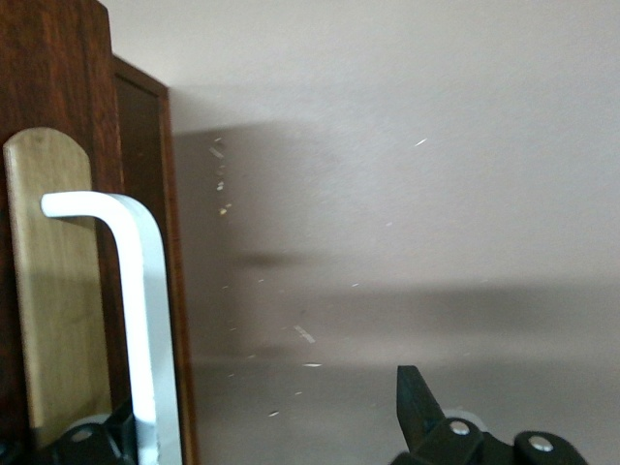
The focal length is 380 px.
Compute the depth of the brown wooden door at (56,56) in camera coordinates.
Approx. 13.5 cm
